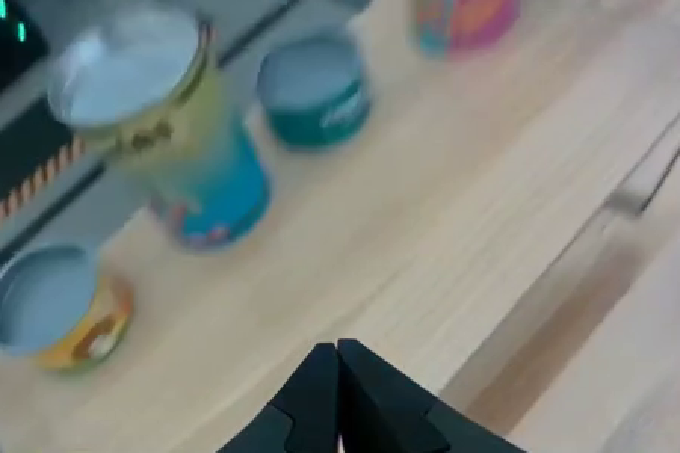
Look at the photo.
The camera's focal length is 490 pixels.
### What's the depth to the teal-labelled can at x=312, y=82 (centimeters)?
About 26.1 cm.

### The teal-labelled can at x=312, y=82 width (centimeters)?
About 5.4 cm.

